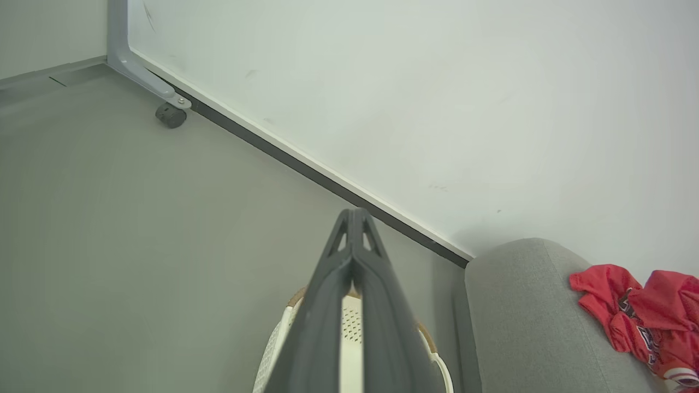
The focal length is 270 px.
pixel (x=583, y=171) depth value (centimeters) = 65.2
more remote of pixel (x=298, y=163) and pixel (x=404, y=129) = pixel (x=298, y=163)
real distance pixel (x=298, y=163) to pixel (x=404, y=129) (centimeters) = 30.8
pixel (x=530, y=31) to pixel (x=623, y=40) dist (centimeters) = 18.3
pixel (x=621, y=376) distance from lens (centimeters) = 40.5
